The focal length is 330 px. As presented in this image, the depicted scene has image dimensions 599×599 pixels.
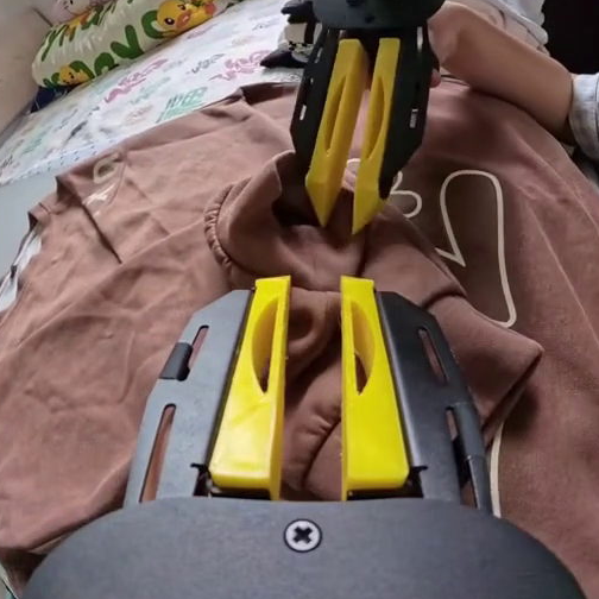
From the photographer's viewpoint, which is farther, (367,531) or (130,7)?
(130,7)

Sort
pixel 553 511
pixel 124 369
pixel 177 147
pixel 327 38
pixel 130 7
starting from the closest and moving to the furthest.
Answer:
pixel 553 511, pixel 327 38, pixel 124 369, pixel 177 147, pixel 130 7

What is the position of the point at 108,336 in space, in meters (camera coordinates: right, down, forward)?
(-0.189, 0.039, 0.302)

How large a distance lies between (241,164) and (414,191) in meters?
0.200

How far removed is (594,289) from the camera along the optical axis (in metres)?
0.184

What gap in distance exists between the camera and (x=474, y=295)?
0.207 metres

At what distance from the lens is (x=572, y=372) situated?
16.0 centimetres

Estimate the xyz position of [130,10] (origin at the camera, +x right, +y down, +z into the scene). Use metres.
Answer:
(-0.722, -1.178, 0.951)

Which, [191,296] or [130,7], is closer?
[191,296]

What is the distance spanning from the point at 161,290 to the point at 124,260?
0.270 ft

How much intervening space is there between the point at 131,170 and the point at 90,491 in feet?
1.380

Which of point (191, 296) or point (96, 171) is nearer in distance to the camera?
point (191, 296)

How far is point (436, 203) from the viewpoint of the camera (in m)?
0.251

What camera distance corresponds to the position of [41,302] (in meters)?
0.374

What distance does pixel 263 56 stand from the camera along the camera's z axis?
22.81 inches

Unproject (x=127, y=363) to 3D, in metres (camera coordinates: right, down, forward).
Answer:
(-0.155, 0.059, 0.279)

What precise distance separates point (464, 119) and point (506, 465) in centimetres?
31.2

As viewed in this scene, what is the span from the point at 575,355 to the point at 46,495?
44.3cm

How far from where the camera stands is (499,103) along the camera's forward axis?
11.22 inches

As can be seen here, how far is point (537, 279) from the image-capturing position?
19.3 centimetres

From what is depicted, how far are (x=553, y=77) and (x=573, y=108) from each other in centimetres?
4.4

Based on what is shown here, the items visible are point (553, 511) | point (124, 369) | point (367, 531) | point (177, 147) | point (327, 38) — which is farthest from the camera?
point (177, 147)

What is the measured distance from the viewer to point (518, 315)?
7.46 inches
